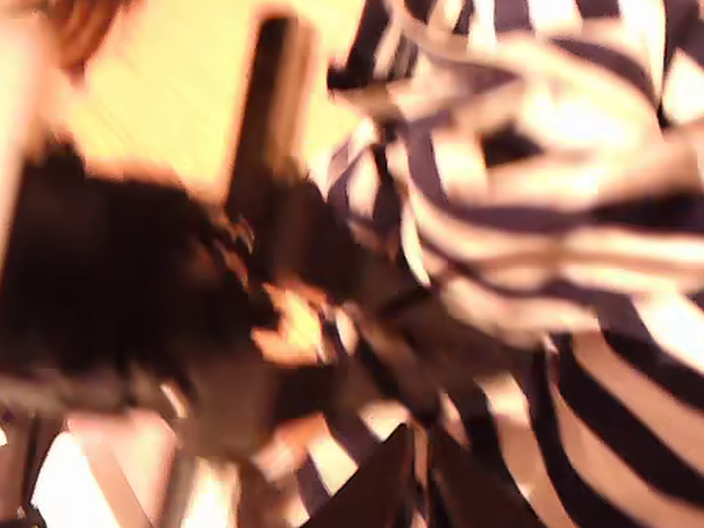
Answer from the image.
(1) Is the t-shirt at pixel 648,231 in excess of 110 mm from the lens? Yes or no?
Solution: Yes
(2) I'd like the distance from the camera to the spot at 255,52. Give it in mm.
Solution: 202 mm
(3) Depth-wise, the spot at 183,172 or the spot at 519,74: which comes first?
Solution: The spot at 519,74
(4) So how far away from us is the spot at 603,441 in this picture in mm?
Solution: 197 mm
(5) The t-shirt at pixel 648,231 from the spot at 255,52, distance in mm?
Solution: 119 mm
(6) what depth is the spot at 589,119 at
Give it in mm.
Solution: 209 mm
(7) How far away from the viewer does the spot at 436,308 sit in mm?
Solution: 187 mm
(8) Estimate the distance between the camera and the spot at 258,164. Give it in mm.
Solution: 184 mm
